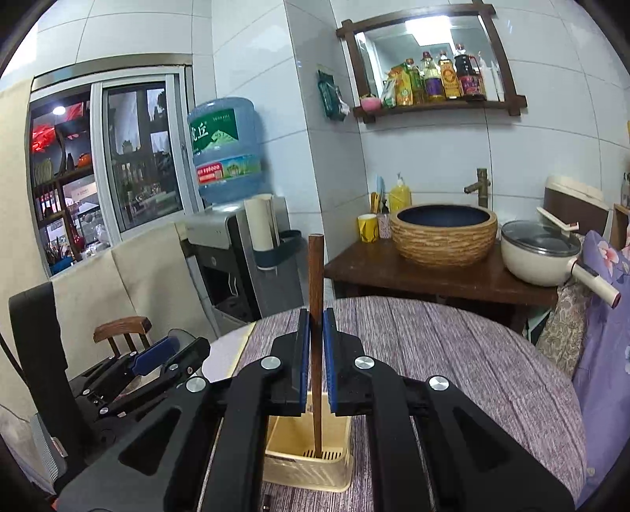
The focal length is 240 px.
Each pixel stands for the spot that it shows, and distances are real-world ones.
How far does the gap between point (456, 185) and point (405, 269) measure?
474mm

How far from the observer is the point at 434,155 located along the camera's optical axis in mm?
871

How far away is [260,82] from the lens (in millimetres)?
752

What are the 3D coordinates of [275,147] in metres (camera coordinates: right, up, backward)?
(-0.149, 0.398, -0.836)

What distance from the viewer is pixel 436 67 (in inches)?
25.23

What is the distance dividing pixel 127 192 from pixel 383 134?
3.692 ft

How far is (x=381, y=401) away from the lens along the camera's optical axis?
2.26 inches

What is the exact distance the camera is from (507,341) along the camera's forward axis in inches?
13.54

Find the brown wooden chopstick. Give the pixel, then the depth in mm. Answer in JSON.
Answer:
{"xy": [316, 276], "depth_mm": 109}

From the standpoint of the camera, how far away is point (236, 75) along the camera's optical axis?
800mm

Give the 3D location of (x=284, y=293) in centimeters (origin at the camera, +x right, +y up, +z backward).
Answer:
(-12.6, -15.3, -95.3)

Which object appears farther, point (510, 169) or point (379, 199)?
point (379, 199)

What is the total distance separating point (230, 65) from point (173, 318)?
45.16 inches

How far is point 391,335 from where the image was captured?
459 millimetres

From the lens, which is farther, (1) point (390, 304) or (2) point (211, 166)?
(2) point (211, 166)

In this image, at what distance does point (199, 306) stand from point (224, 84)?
3.371 feet

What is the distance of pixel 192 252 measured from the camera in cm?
94.1

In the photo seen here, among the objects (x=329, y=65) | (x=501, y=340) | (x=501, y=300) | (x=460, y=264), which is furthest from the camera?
(x=329, y=65)
